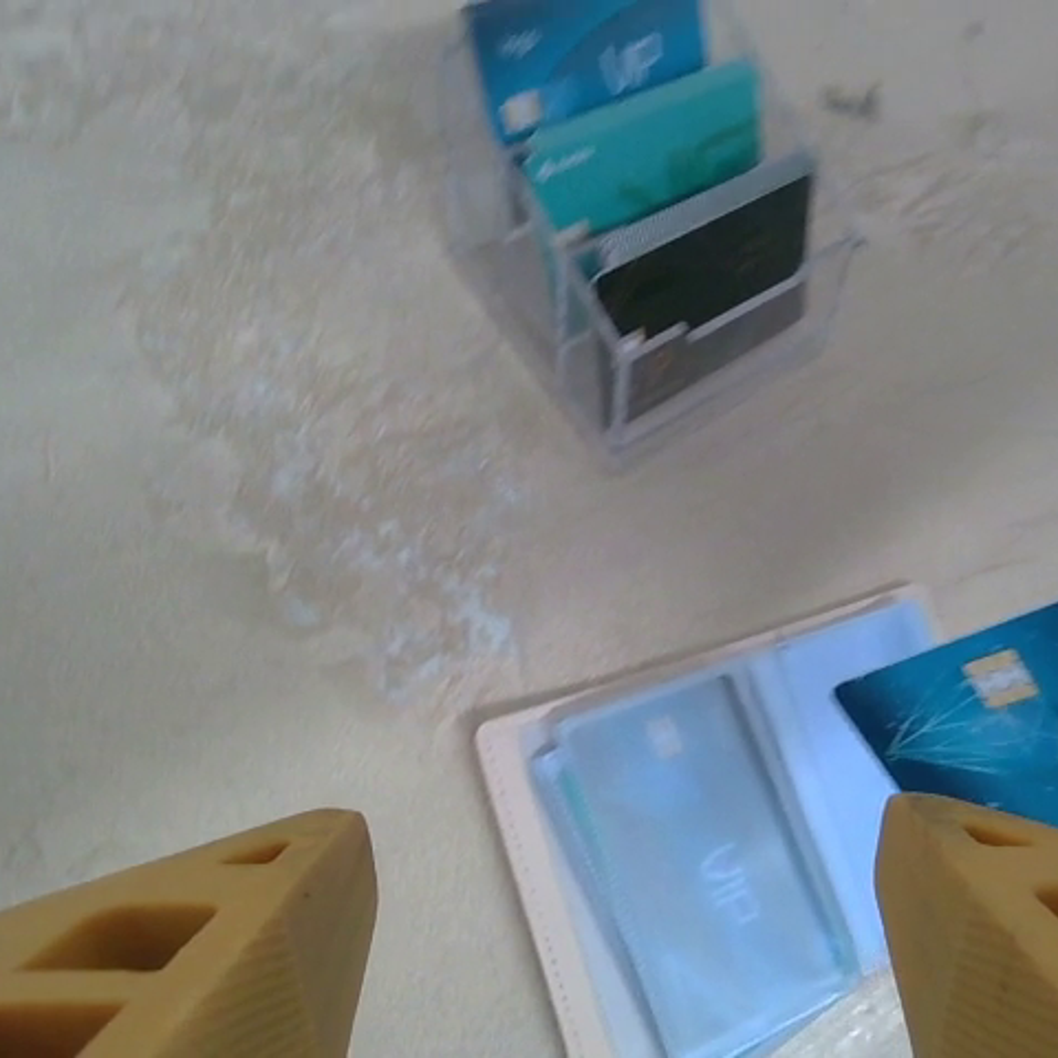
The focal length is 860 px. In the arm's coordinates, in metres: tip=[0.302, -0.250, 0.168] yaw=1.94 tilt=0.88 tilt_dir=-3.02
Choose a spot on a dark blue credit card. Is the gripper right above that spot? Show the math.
Dark blue credit card: at (1017, 717)
Spot straight below the gripper: (457, 860)
Offset right in the picture ≈ 0.080 m
Offset up in the picture ≈ 0.022 m
Picture right, in the arm's axes = (cos(yaw), sin(yaw)) = (cos(1.94), sin(1.94)) = (-0.361, 0.933)
Picture up, in the arm's axes = (-sin(yaw), cos(yaw)) = (-0.933, -0.361)
Move = offset right × picture right + offset up × picture up = 0.080 × (-0.361, 0.933) + 0.022 × (-0.933, -0.361) = (-0.049, 0.067) m
Goal = tip + move = (0.302, -0.250) + (-0.049, 0.067) = (0.253, -0.183) m
Length of the move = √((-0.049)² + 0.067²) = 0.083 m
Lined up (within 0.02 m)? 0.083 ≥ 0.02, so no
